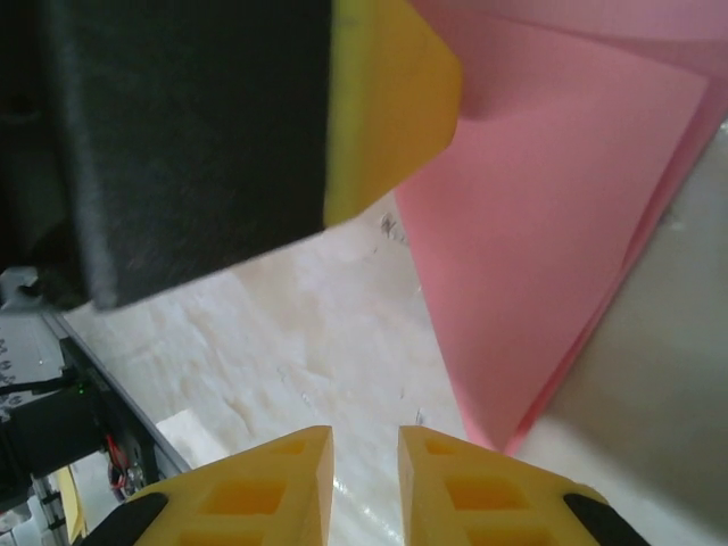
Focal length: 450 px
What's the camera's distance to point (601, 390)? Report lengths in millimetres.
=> ~88 millimetres
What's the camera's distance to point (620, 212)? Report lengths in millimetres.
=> ~77 millimetres
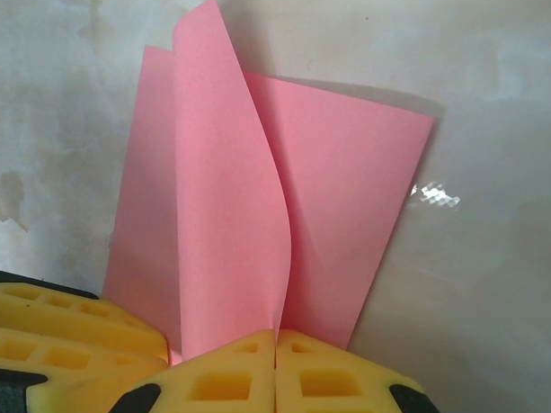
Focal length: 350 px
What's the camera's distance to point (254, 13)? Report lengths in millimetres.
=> ~92 millimetres
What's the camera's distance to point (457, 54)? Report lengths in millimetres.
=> ~70 millimetres
